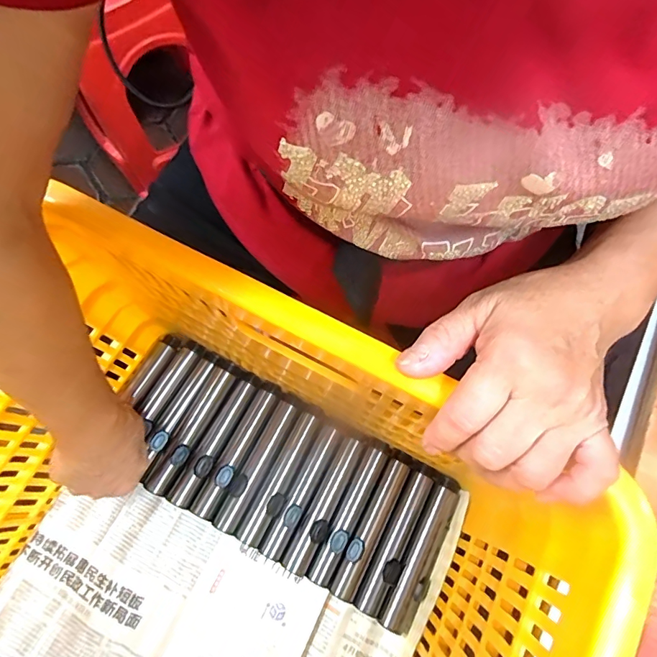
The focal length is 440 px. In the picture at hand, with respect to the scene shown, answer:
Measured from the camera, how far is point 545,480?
0.20m

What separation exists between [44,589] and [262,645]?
225 millimetres

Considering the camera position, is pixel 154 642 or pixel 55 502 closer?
pixel 154 642

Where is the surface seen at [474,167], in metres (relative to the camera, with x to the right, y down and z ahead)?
(0.054, -0.059, 0.163)

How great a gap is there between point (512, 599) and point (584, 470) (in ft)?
0.48

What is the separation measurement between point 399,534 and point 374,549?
1.14 inches

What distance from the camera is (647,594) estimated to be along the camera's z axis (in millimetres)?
201

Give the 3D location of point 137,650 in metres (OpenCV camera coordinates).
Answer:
(-0.182, 0.307, 0.422)

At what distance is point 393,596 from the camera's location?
42.4cm

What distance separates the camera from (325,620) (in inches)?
17.12

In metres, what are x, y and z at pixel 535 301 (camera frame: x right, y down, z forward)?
(0.101, -0.013, 0.216)

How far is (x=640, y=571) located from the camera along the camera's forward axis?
0.669 ft

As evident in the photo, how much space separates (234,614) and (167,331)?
0.30m

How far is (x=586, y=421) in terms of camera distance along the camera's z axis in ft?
0.68

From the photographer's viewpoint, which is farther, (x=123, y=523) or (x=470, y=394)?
(x=123, y=523)

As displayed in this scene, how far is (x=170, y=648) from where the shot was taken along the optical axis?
1.387 ft

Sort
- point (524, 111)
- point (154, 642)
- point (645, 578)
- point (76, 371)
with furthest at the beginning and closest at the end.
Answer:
point (154, 642) > point (76, 371) > point (645, 578) > point (524, 111)

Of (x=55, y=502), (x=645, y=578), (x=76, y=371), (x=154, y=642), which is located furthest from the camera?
(x=55, y=502)

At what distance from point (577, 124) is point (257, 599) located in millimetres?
471

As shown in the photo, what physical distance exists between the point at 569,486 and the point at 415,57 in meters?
0.19

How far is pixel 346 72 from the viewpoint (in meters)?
0.14

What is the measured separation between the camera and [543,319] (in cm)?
21.1
